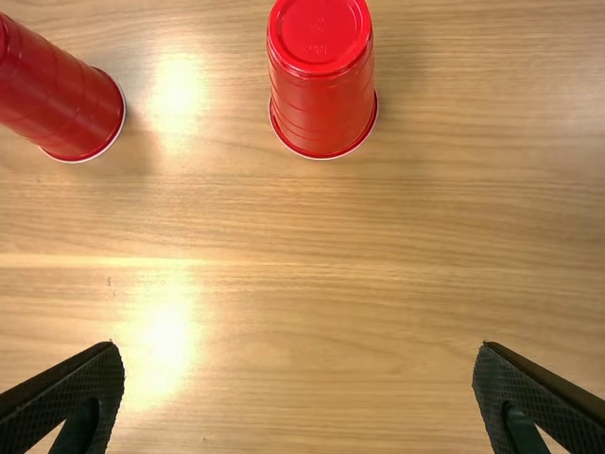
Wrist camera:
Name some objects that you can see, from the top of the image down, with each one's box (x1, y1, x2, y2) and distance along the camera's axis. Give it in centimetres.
- red plastic cup: [268, 0, 377, 159], 24.1 cm
- red plastic cup: [0, 13, 126, 163], 29.3 cm

